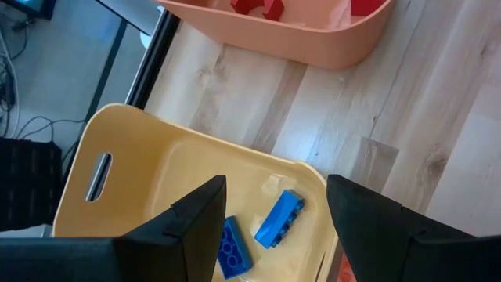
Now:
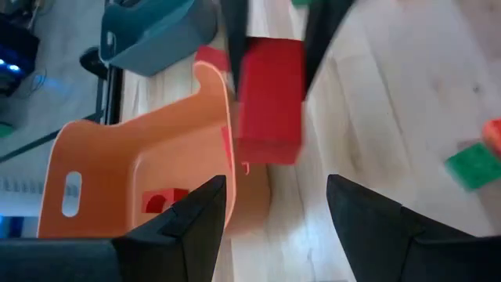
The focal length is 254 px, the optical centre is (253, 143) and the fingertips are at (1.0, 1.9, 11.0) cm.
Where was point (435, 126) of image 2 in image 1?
out of view
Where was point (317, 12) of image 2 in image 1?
out of view
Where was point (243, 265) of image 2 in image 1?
[306, 100]
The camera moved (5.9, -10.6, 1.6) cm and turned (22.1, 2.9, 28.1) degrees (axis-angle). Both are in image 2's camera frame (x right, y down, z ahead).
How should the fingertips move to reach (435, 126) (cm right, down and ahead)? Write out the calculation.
In image 1: out of view, so can't triangulate
Depth: about 25.8 cm
Right of the camera: about 18.8 cm
Down from the camera: about -1.7 cm
From the fingertips = (right, down, depth) - fingertips = (18.8, -1.7, 25.8) - (1.0, 1.9, 11.0) = (17.8, -3.6, 14.8) cm
Between the fingers? no
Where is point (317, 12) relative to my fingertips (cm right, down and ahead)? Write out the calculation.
In image 1: out of view, so can't triangulate
Depth: about 12.0 cm
Right of the camera = (x - centre x) * depth / focal length = (317 - 253) * 12.0 / 254 = 3.0 cm
Down from the camera = (y - centre y) * depth / focal length = (12 - 143) * 12.0 / 254 = -6.2 cm
From the fingertips = (right, down, depth) - fingertips = (3.0, -6.2, 12.0) - (1.0, 1.9, 11.0) = (2.0, -8.1, 1.0) cm
Between the fingers? no
